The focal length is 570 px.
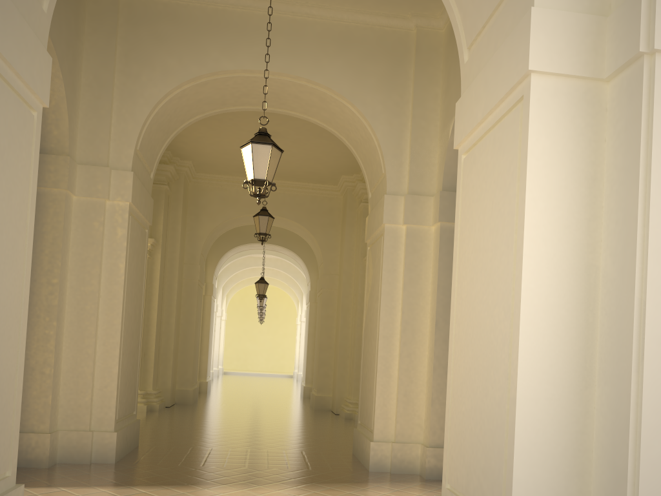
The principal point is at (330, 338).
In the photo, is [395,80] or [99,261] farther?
[395,80]

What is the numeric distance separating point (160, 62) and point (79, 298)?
3.47 meters

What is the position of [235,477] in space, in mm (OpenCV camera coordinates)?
(-1207, 1778, 7218)

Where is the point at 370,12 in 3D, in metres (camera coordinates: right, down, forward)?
(0.58, -4.68, 8.14)

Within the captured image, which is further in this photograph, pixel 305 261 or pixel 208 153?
pixel 305 261

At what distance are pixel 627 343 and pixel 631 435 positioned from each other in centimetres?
56

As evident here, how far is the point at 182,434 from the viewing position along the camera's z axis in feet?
34.6

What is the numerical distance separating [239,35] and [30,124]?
452 cm

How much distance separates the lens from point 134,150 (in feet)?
25.7

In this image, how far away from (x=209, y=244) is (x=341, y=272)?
14.1 ft

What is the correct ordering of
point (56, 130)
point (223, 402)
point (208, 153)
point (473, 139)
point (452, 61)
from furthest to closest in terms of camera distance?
point (223, 402) → point (208, 153) → point (452, 61) → point (56, 130) → point (473, 139)

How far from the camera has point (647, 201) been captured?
343cm

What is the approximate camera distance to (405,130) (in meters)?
8.29

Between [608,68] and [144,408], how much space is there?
40.3 feet

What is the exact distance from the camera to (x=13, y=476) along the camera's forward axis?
4.57 metres

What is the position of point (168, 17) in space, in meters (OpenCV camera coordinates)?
(-2.26, -4.50, 7.92)

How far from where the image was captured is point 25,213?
4.51 metres

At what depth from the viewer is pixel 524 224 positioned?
3728 mm

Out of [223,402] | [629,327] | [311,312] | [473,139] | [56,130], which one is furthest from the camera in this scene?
[311,312]

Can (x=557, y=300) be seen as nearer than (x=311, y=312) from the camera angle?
Yes

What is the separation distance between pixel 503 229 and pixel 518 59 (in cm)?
115

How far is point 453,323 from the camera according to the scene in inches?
197

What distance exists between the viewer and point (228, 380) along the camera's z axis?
97.3 feet
